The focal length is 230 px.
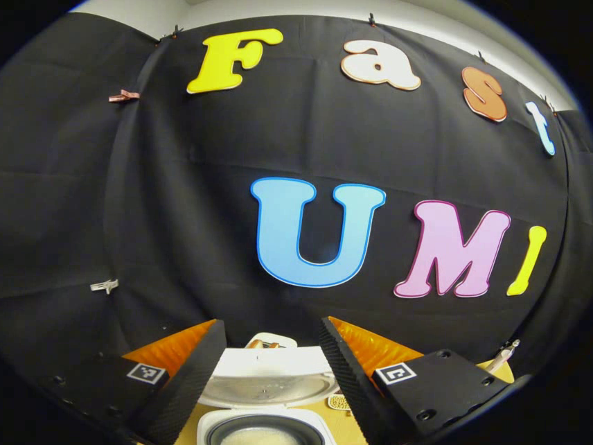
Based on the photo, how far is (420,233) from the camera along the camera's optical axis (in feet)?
1.630

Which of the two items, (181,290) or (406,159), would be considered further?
(181,290)

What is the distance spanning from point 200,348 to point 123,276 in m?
0.704

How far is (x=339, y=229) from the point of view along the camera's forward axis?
526 millimetres

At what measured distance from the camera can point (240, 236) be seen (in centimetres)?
55.6

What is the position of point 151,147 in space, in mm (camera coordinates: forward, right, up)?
(529, -433, 259)

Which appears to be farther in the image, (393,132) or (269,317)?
(269,317)

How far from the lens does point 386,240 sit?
1.681 ft

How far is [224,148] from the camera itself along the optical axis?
53.8cm

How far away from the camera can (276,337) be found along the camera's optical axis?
21.17 inches

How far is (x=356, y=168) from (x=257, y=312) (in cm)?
50.5

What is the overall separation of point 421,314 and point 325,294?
0.962ft

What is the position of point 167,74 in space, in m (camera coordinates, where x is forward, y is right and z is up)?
(0.516, -0.439, 0.608)

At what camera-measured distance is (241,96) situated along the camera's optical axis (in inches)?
20.49

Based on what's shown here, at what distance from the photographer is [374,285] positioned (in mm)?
523

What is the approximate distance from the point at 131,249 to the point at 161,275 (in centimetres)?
14.1

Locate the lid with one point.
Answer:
[269, 379]
